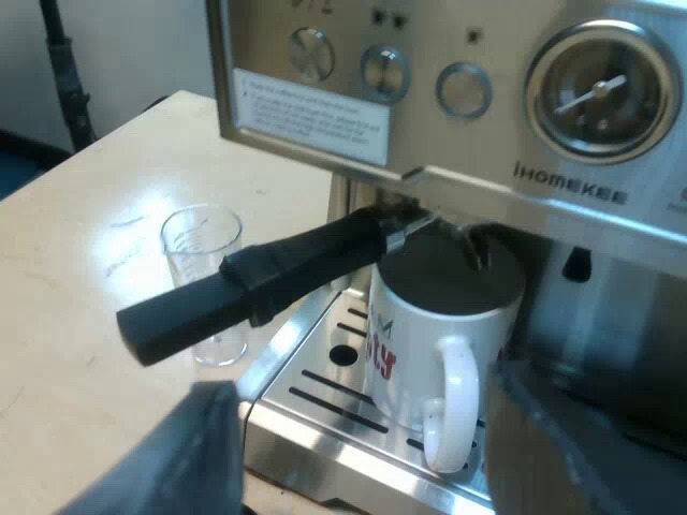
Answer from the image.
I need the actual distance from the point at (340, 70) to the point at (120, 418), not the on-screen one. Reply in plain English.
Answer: About 30.7 cm, straight-line.
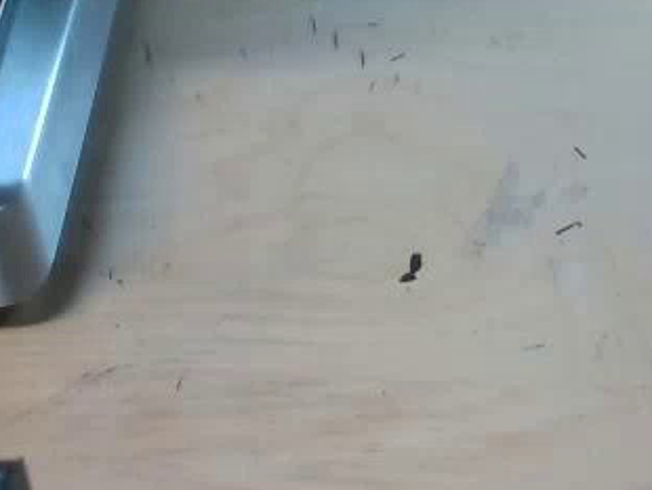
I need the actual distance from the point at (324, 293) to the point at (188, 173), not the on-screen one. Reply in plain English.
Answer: About 8.1 cm, straight-line.
